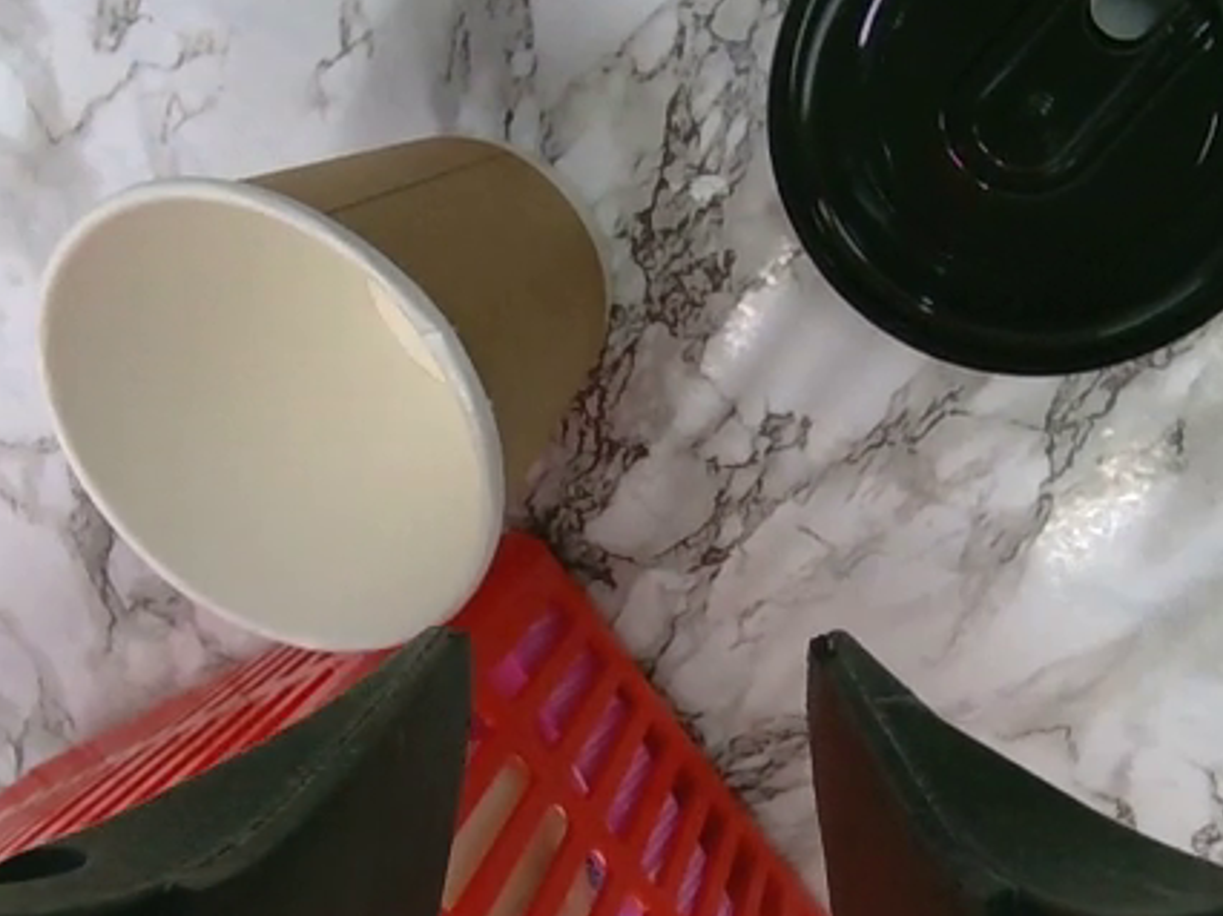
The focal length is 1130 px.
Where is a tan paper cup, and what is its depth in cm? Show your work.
Position in the image: (317, 366)
Edge pixels: (64, 447), (591, 363)
Span in the image = sqrt((591 - 64)**2 + (447 - 363)**2) = 534 px
True span ~ 10.4 cm
Depth = focal length * true span / span in the image = 1130 * 10.4 / 534 = 22.0 cm
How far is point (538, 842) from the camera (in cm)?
24.1
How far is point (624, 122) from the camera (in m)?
0.239
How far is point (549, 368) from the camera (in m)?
0.217
